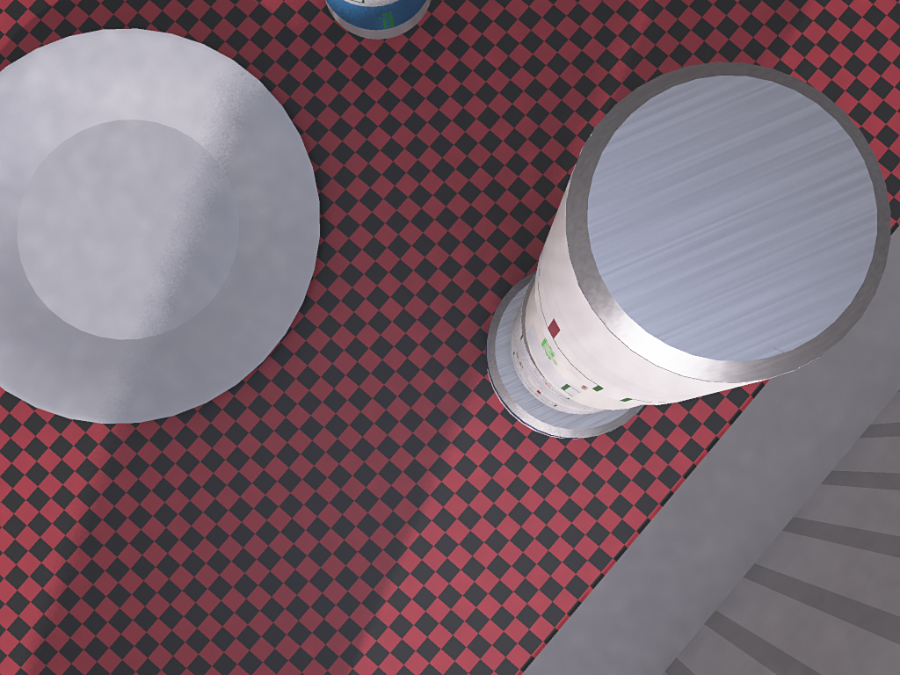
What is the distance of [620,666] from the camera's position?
49.16 inches

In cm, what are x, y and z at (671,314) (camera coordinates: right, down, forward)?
(4.4, -0.5, 26.2)

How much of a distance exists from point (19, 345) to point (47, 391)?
0.03 meters

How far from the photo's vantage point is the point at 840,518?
3.669 feet

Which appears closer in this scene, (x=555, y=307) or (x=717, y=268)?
(x=717, y=268)

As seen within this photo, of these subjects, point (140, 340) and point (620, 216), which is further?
point (140, 340)

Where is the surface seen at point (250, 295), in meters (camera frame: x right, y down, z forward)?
(-0.099, -0.021, 0.657)

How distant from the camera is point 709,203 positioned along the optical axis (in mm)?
264

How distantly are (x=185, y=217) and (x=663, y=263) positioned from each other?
0.44 meters

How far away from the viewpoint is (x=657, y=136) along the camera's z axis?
265 millimetres

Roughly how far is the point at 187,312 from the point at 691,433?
0.26 meters

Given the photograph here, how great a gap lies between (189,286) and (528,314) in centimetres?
24.9

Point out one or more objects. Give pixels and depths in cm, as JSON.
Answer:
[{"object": "plate", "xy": [145, 225], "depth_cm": 66.7}]

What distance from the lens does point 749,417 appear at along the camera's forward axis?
1.27 metres

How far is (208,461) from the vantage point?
0.66m

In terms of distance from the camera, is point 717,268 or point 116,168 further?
point 116,168

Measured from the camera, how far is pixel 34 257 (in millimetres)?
666

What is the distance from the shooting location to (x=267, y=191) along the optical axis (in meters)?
0.66
